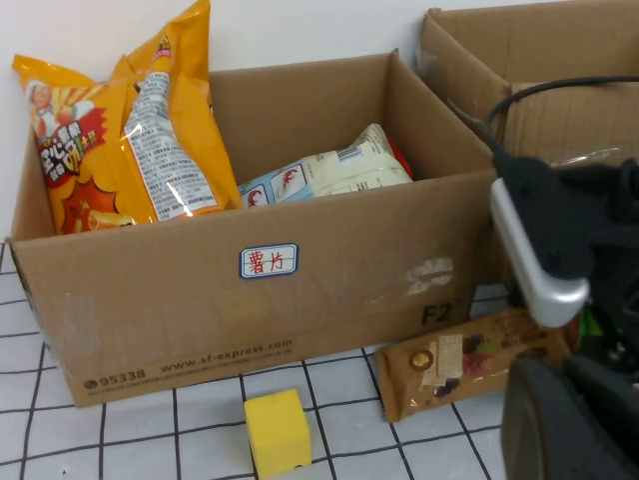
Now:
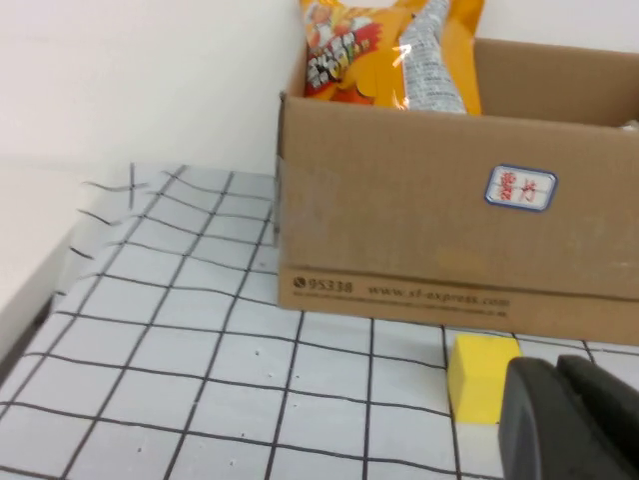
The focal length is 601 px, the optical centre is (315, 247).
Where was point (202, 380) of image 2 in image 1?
out of view
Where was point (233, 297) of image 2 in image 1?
[28, 412]
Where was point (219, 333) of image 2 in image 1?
[21, 462]
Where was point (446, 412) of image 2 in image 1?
[251, 472]
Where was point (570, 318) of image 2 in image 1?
[345, 338]
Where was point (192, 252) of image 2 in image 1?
out of view
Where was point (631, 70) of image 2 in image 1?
[360, 77]
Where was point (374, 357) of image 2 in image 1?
[180, 434]
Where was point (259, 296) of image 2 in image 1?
[56, 400]
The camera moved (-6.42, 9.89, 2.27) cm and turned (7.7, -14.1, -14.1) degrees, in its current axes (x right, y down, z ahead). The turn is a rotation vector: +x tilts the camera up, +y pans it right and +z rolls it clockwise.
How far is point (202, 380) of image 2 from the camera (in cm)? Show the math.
In image 1: out of view, so can't triangulate
Estimated depth ~ 35.7 cm
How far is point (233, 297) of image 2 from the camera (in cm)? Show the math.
In image 1: (28, 412)
Lens distortion: small
Without the rotation = (28, 412) rotated by (-7.7, 14.1, 14.1) degrees = (147, 428)
Shift in y = 428 - 297 = 131 px
Pixels from centre = 428 - 247 = 181 px
Depth = (focal length * move down - pixels from centre * move ahead) / shift = (601 * 9.89 - 181 * 2.27) / 131 = (5943.89 - 410.87) / 131 = 5533.02 / 131 = 42.2 cm
